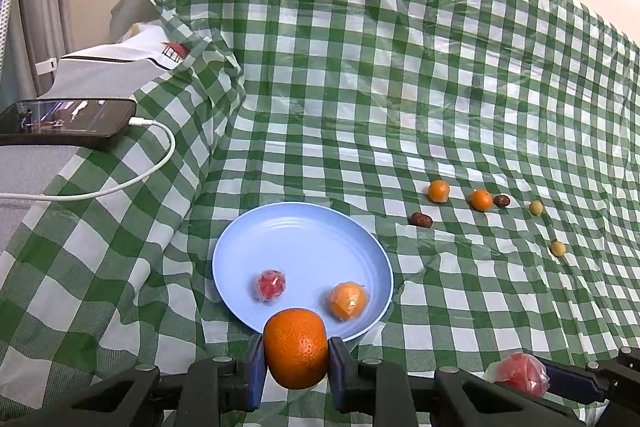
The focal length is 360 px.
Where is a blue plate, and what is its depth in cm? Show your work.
Location: (318, 246)
Endpoints: (212, 261), (392, 277)
Size in pixels = sqrt((392 - 212)**2 + (277 - 261)**2) = 181 px
Real size ~ 19.9 cm
Distance = focal length * real size / size in pixels = 360 * 19.9 / 181 = 39.6 cm
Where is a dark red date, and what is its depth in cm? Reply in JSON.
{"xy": [421, 220], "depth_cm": 48.6}
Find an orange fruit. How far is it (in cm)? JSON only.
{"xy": [294, 332], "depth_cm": 13.9}
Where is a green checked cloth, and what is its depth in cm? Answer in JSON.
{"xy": [347, 73], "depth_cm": 59.3}
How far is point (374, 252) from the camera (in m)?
0.417
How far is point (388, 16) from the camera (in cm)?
53.6
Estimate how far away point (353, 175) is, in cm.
54.4
